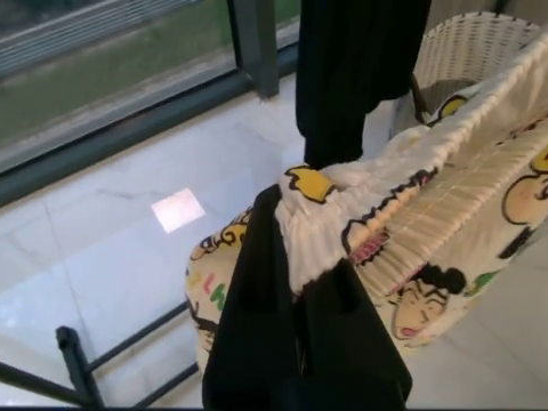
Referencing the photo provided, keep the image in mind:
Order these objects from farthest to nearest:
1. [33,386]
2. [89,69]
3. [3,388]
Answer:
1. [89,69]
2. [3,388]
3. [33,386]

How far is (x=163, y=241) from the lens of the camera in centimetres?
101.4

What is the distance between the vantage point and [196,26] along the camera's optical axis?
1.226 meters

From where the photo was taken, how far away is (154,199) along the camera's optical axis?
1.101 m

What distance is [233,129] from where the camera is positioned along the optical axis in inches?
49.90

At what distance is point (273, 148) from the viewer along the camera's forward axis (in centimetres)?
121.5

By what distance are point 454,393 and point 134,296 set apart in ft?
2.491

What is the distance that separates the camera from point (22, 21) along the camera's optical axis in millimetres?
930

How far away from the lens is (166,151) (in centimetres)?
121.3

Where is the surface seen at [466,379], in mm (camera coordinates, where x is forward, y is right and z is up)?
(814, 408, -371)

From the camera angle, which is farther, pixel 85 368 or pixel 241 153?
pixel 241 153

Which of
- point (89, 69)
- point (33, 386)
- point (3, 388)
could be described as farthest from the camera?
point (89, 69)

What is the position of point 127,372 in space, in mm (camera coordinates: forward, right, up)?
(811, -328, -375)

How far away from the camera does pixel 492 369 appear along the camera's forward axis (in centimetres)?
82.5

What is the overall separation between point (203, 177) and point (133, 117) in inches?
13.62

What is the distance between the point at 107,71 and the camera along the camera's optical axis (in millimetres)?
1131

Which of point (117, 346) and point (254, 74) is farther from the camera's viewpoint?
point (254, 74)

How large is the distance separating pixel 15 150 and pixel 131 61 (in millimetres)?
455

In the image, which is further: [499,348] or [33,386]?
[499,348]

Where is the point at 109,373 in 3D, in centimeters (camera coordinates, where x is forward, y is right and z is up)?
(81.0, -37.0, -37.9)

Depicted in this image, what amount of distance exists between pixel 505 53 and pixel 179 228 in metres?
0.894

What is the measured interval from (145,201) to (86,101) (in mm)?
385

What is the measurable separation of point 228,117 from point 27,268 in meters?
0.781
